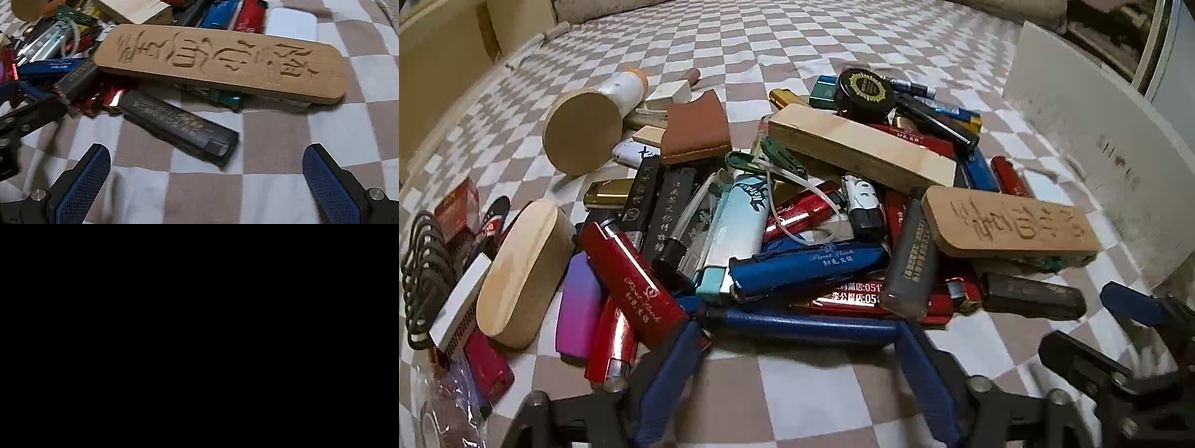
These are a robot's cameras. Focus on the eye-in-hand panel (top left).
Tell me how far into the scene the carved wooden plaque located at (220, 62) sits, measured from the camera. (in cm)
13.4 cm.
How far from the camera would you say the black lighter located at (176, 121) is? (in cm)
12.3 cm.
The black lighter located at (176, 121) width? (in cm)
2.1 cm.
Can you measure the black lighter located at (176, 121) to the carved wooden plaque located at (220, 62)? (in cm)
4.3 cm.
